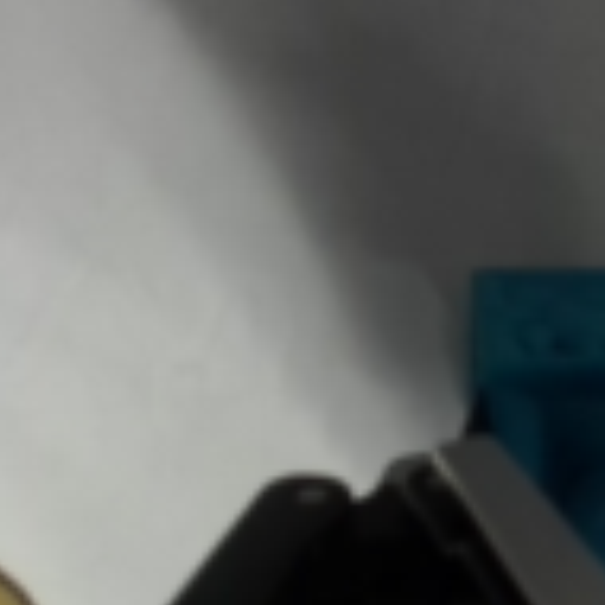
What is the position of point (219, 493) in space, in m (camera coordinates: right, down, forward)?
(-0.022, 0.054, 0.224)

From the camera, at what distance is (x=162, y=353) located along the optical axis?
0.705 feet

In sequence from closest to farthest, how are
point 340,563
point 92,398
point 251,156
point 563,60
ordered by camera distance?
point 340,563 < point 563,60 < point 251,156 < point 92,398

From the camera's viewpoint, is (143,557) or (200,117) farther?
(143,557)

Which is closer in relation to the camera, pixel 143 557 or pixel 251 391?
pixel 251 391

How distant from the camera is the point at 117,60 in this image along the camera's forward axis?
194 mm

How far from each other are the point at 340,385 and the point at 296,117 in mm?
69

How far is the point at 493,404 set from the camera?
0.411 ft

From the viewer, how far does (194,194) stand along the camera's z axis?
199 mm

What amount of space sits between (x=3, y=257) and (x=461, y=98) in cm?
12.4

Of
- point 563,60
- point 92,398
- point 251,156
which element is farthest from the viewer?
point 92,398

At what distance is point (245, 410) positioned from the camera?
21.5cm

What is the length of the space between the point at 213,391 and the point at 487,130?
0.10 meters

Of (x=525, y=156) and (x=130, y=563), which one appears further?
(x=130, y=563)

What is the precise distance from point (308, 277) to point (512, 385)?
84mm

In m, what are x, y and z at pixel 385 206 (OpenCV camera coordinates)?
(0.020, -0.023, 0.189)

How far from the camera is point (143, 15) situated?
189mm

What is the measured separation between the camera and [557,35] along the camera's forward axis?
0.551 feet

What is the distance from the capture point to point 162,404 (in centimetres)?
22.0

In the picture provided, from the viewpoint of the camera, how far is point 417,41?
0.577 feet

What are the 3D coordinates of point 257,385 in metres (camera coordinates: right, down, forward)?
(-0.011, 0.022, 0.212)

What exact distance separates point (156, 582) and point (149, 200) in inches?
4.48

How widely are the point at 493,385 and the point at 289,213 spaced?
8.6cm
